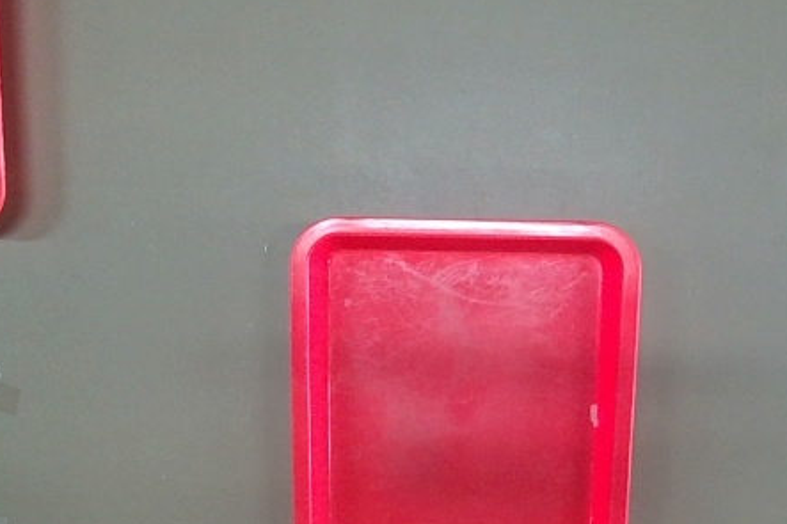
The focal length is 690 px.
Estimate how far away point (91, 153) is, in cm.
54.4
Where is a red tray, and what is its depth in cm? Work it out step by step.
Position in the image: (464, 350)
Edge pixels: (294, 424), (631, 431)
Size in pixels = √((631 − 294)² + (431 − 424)²) = 337 px
Actual size ≈ 26.6 cm
Depth = focal length × actual size ÷ size in pixels = 690 × 26.6 ÷ 337 = 54.5 cm
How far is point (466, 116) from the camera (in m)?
0.534
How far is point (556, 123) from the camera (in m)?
0.533
